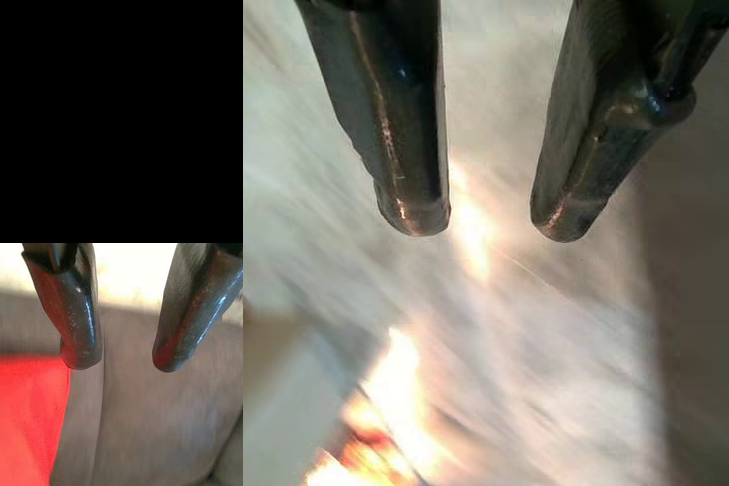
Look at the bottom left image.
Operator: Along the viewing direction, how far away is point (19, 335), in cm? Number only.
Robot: 28.8
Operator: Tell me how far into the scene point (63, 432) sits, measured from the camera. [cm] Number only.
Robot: 33.7
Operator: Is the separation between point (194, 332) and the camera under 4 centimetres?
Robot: No
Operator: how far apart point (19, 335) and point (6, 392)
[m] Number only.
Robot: 0.088
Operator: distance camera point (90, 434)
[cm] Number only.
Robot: 37.9
